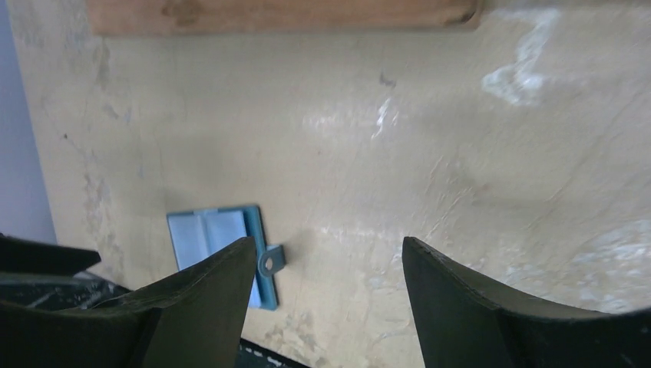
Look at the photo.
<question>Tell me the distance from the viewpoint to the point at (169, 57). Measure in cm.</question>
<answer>It's roughly 34.5 cm from the lens.</answer>
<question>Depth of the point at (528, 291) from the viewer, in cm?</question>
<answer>Roughly 20.2 cm.</answer>
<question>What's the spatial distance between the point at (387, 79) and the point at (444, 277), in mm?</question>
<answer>approx 165 mm</answer>
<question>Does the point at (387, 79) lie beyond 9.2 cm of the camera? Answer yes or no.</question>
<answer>Yes.</answer>
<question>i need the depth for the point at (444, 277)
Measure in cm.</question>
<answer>That's 9.4 cm.</answer>
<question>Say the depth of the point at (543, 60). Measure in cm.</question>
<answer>It's roughly 17.8 cm from the lens.</answer>
